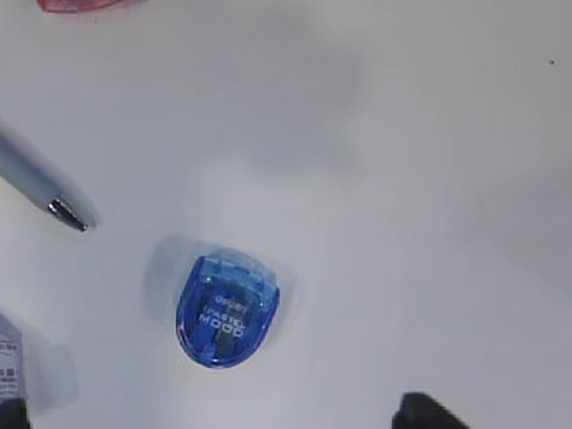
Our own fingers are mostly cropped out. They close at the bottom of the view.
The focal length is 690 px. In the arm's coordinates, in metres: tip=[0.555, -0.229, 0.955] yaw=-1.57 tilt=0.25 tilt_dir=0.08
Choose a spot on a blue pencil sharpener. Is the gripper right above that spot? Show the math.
Blue pencil sharpener: pixel (226, 310)
Going straight down, the gripper lands at: (207, 265)
Error right in the image ≈ 0.008 m
Error up in the image ≈ -0.017 m
Image right, in the arm's axes = (cos(yaw), sin(yaw)) = (cos(-1.57), sin(-1.57)) = (0.001, -1.000)
Image up, in the arm's axes = (-sin(yaw), cos(yaw)) = (1.000, 0.001)
Move = error right × image right + error up × image up = 0.008 × (0.001, -1.000) + (-0.017) × (1.000, 0.001) = (-0.017, -0.008) m
New position = tip + move = (0.555, -0.229) + (-0.017, -0.008) = (0.538, -0.237) m
Length of the move = √((-0.017)² + (-0.008)²) = 0.019 m
Lined up (within 0.02 m)? 0.019 < 0.02, so yes
